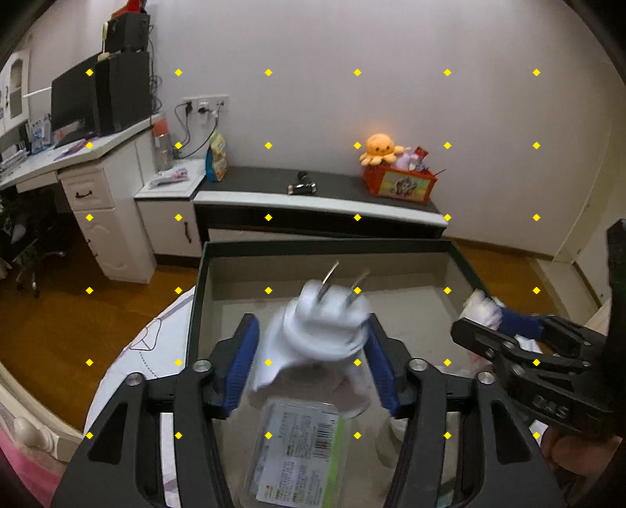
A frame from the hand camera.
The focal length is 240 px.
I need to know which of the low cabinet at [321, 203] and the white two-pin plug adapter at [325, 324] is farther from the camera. the low cabinet
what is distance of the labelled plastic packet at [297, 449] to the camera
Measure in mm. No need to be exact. 113 millimeters
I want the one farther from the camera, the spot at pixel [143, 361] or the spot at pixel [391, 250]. the spot at pixel [391, 250]
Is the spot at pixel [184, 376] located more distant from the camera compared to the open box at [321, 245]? no
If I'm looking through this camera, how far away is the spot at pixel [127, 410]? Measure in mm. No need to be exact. 47 millimeters
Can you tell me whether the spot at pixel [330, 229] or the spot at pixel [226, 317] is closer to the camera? the spot at pixel [226, 317]
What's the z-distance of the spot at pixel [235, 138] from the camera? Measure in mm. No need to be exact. 1075 millimeters
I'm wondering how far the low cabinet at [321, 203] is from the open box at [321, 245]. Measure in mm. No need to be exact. 773 millimeters
